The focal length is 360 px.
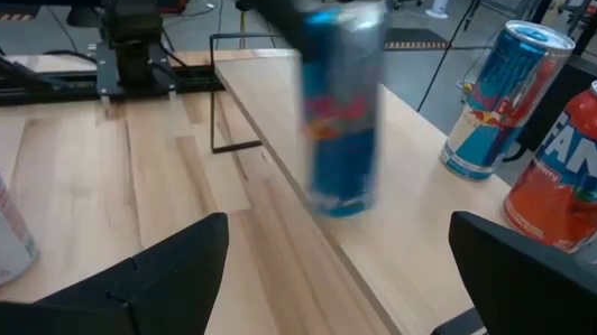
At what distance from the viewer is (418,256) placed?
0.27 m

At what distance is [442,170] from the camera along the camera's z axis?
0.35 m

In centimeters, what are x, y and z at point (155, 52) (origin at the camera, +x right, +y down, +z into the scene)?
(-27.1, -22.0, 69.5)

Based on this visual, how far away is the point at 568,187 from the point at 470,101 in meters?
0.10

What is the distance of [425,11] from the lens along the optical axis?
4.34 meters

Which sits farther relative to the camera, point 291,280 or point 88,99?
point 88,99

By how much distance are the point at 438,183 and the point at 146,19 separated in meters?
0.50

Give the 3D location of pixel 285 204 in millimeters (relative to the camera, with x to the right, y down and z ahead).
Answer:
(-17, 50, 493)

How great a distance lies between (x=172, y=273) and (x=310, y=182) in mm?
180

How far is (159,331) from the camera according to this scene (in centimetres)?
6.9

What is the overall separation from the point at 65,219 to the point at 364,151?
1.231 feet

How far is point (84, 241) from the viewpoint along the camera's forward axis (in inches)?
16.06

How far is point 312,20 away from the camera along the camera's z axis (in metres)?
0.20

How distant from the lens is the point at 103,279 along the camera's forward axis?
2.64 inches

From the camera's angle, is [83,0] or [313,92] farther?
[83,0]

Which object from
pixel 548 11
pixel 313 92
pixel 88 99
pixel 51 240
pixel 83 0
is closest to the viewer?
pixel 313 92

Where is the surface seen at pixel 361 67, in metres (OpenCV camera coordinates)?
(0.036, -0.056, 0.203)

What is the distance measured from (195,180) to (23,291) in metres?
0.22

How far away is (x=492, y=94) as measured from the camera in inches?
11.56

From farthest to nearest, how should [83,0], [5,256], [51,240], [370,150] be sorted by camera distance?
[83,0] → [51,240] → [5,256] → [370,150]

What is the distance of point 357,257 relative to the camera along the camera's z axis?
25.8cm

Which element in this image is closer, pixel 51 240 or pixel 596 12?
pixel 51 240

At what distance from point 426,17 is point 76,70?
4.24 m
